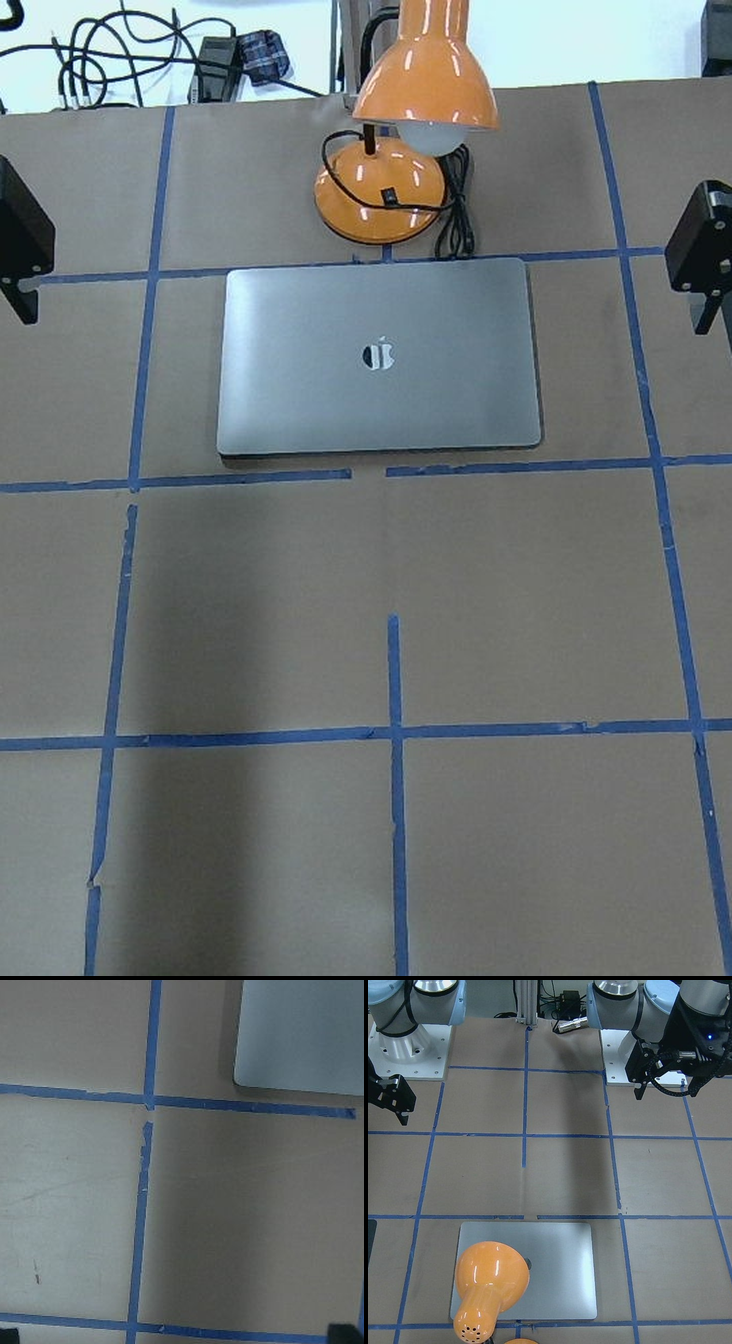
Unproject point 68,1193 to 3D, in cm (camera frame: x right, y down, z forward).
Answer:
(-11.5, 3.2, 49.8)

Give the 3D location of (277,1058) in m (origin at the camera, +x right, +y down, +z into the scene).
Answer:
(0.091, -0.100, 0.490)

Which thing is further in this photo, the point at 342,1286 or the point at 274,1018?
the point at 342,1286

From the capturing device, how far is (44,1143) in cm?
48.8

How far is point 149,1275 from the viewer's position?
0.517 m

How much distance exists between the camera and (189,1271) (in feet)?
1.705

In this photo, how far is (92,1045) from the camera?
47.8 centimetres

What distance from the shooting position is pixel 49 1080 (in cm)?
48.0

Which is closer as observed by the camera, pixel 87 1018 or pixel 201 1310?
pixel 87 1018

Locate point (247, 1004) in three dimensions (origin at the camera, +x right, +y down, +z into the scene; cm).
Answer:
(6.2, -15.0, 48.0)

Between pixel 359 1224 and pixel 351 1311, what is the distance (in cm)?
9.4

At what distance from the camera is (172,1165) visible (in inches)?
19.75

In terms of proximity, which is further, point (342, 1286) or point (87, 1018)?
point (342, 1286)

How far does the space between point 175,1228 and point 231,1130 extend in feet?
0.375

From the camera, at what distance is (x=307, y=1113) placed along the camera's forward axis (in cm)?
50.5

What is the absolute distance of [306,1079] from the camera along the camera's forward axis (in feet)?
1.626

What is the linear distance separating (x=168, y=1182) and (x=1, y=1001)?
0.240 m

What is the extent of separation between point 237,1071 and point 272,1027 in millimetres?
53

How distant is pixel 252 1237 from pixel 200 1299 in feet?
0.275

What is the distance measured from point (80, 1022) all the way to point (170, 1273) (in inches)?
10.53

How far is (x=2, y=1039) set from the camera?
0.470 metres
